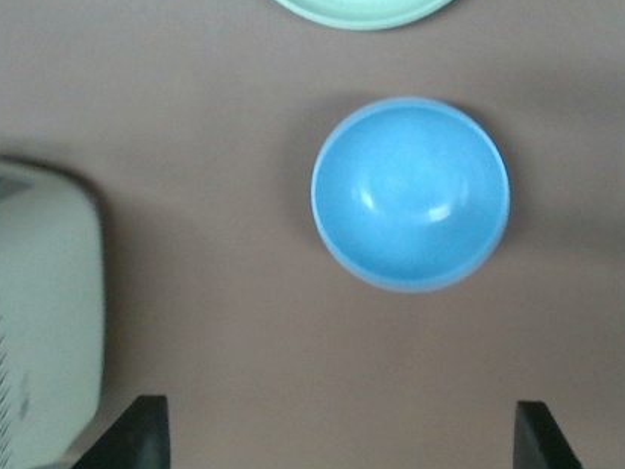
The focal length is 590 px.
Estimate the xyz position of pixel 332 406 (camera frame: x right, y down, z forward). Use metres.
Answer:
(0.019, 0.152, 0.531)

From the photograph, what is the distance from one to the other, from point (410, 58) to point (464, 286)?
0.185m

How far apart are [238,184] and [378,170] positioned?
0.378 feet

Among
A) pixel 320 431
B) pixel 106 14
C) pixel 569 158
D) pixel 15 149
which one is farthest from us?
pixel 320 431

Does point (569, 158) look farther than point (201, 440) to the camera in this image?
No

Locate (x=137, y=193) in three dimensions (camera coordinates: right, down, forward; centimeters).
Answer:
(-14.2, -3.4, 49.8)

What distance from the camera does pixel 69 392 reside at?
49.5cm

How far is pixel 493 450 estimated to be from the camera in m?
0.513

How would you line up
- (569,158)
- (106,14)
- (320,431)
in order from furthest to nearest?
(320,431), (106,14), (569,158)

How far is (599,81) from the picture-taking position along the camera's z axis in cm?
39.5

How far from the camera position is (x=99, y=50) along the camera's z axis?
1.519 feet

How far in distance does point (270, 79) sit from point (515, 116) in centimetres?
18.5

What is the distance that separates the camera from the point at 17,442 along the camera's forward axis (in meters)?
0.439

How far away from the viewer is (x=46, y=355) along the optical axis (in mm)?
450

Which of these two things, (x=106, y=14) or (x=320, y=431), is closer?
(x=106, y=14)

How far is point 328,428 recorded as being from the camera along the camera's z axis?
1.771 ft

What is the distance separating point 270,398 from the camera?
54.1 centimetres

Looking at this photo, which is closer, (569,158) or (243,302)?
(569,158)

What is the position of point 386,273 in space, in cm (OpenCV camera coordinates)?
(5.6, 2.9, 43.7)

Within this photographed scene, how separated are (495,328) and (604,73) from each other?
21.7cm

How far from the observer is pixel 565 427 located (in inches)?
19.34

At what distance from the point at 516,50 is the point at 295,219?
213 millimetres

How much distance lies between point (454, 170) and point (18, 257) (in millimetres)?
303
